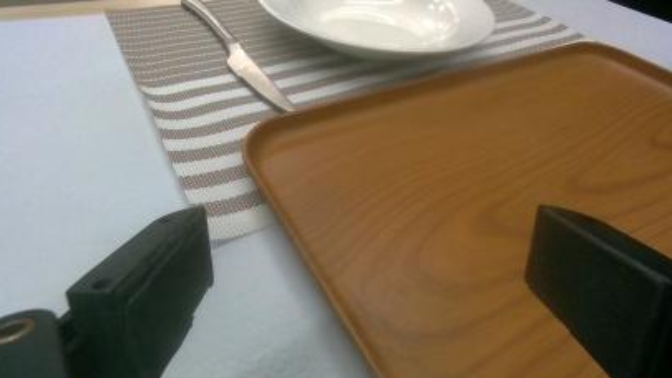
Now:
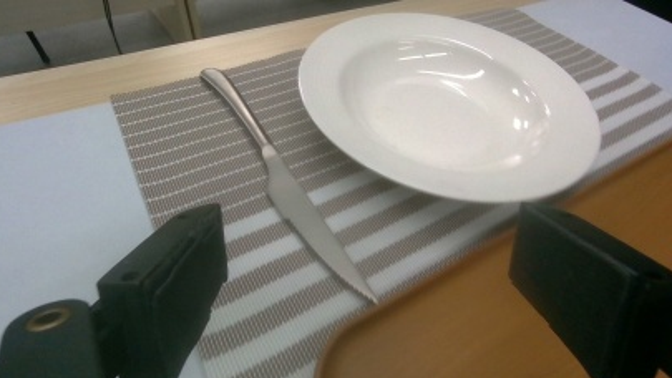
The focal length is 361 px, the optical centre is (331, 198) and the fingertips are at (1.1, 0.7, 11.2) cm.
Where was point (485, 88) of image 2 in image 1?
[410, 8]
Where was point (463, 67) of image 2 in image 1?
out of view
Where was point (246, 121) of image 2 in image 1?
[216, 27]
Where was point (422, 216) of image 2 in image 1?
[354, 82]
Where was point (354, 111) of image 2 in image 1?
[301, 11]
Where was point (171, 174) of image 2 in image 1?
[151, 54]
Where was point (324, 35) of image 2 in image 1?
out of view
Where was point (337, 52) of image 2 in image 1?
out of view
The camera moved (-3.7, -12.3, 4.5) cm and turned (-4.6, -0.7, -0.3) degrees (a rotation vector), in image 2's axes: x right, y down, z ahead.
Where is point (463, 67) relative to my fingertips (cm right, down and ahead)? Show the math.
In image 1: out of view, so can't triangulate
Depth by eye ≈ 30.8 cm
Right of the camera ≈ 11.4 cm
Down from the camera ≈ -11.3 cm
From the fingertips = (right, down, depth) − fingertips = (11.4, -11.3, 30.8) − (1.1, 0.7, 11.2) = (10.3, -12.0, 19.6) cm
Between the fingers? no
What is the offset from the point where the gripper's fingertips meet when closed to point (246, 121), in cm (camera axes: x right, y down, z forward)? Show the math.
In image 1: (216, 27)
Lens distortion: small
With the camera's turn undone = (216, 27) rotated by (4.6, 0.7, 0.3) degrees = (217, -10)
Shift in y = -10 − 121 = -131 px
Pixels from centre = -10 − 198 = -208 px
Depth = (focal length × move down − pixels from centre × move ahead) ÷ shift = (361 × (-12.3) − (-208) × 4.5) ÷ (-131) = (-4440.3 − (-936)) ÷ (-131) = -3504.3 ÷ (-131) = 26.8 cm
Right of the camera = (x − centre x) × depth ÷ focal length = (246 − 331) × 26.8 ÷ 361 = -6.3 cm
Down from the camera = (y − centre y) × depth ÷ focal length = (121 − 198) × 26.8 ÷ 361 = -5.7 cm
From the fingertips = (right, down, depth) − fingertips = (-6.3, -5.7, 26.8) − (1.1, 0.7, 11.2) = (-7.4, -6.4, 15.6) cm
Between the fingers? no
